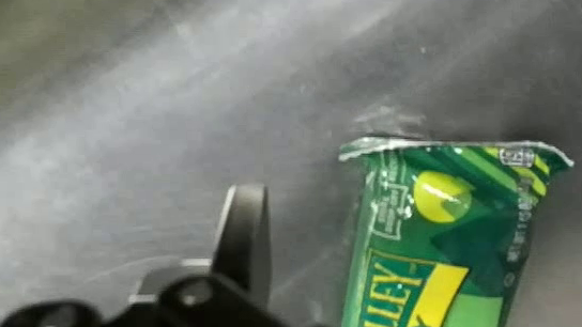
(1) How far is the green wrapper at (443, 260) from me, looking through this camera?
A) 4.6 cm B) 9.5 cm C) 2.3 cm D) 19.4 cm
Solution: D
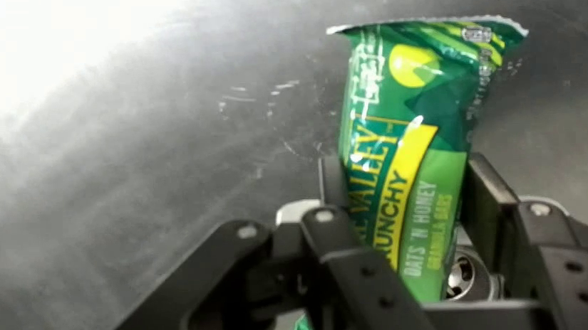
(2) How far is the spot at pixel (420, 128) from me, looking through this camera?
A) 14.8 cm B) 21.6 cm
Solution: A
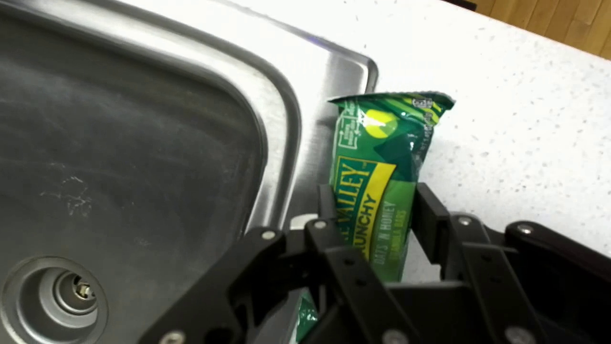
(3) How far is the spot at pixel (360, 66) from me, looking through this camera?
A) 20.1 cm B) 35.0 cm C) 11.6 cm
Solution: A
